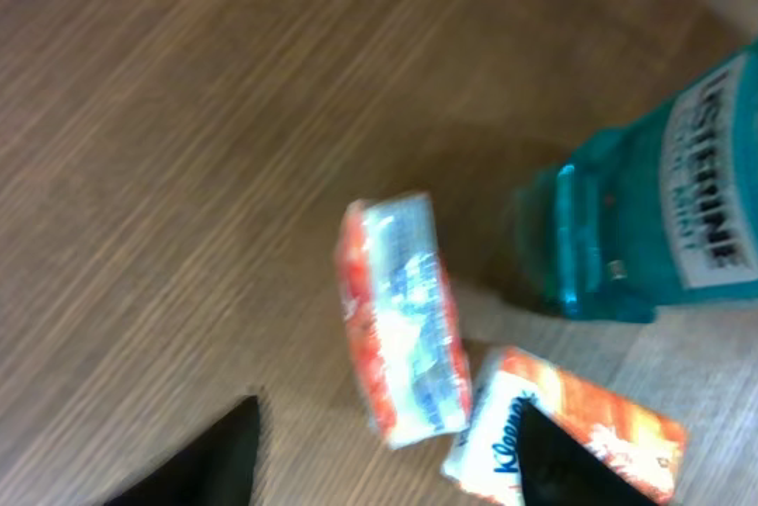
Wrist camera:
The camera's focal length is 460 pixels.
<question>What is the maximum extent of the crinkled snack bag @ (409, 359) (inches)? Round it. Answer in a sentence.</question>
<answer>It's about 3 inches long.</answer>
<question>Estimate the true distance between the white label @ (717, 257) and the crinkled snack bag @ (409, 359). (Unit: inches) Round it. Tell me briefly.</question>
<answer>3 inches</answer>
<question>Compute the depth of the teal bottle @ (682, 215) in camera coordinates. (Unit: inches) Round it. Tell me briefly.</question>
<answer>Close to 5 inches.</answer>
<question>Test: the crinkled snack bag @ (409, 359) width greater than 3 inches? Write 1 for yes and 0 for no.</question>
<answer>0</answer>
